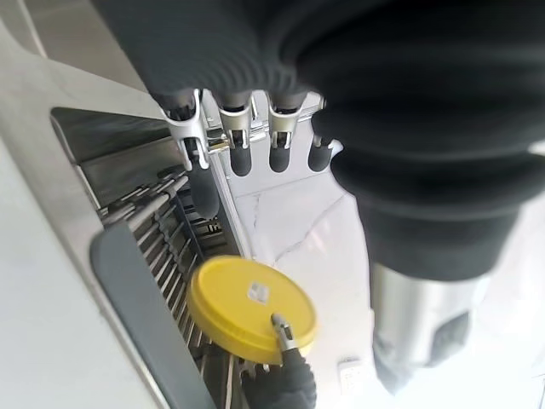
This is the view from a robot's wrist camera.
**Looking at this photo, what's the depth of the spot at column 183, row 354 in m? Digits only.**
0.160

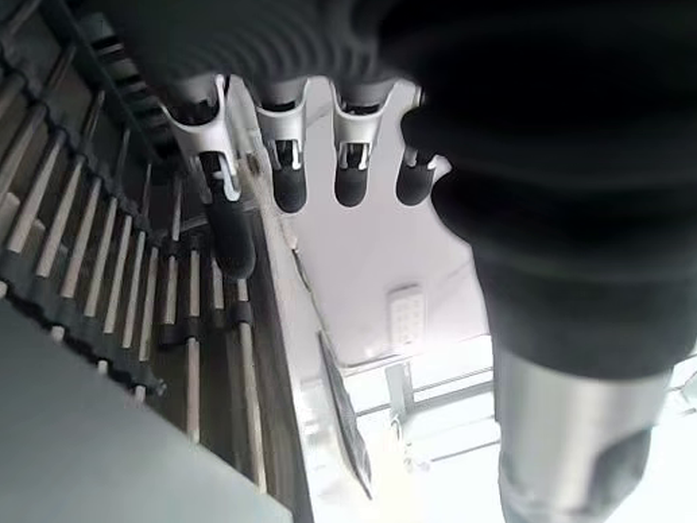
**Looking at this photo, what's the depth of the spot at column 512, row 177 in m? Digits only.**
0.063

